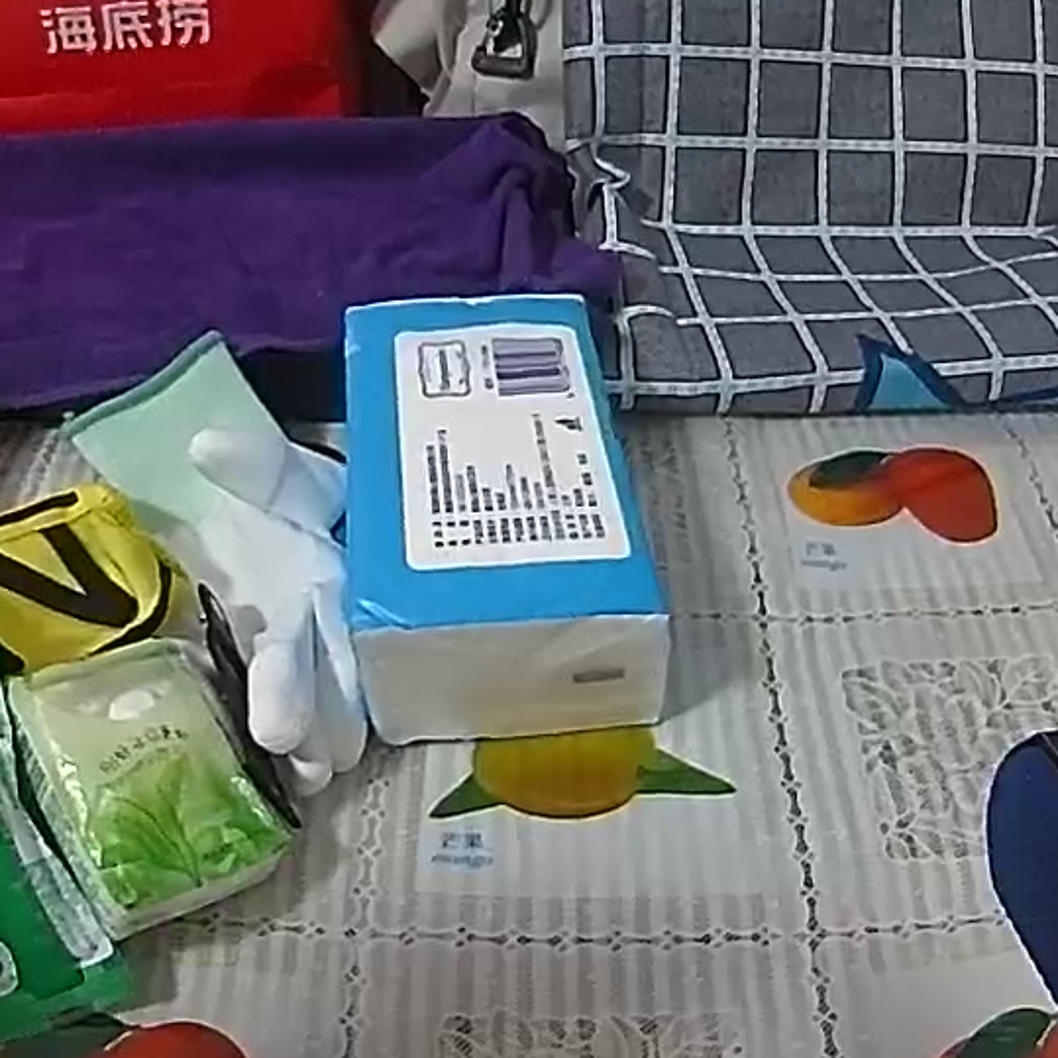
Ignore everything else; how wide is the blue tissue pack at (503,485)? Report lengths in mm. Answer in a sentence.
The blue tissue pack at (503,485) is approximately 89 millimetres in width.

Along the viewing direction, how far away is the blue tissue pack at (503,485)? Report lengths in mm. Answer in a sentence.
From where the picture was taken, the blue tissue pack at (503,485) is about 365 millimetres away.

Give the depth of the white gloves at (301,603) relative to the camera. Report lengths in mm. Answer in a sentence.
From the viewpoint of this photo, the white gloves at (301,603) is 373 millimetres away.

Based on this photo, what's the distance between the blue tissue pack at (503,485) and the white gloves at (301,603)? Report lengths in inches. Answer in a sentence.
The straight-line distance between the blue tissue pack at (503,485) and the white gloves at (301,603) is 2.9 inches.

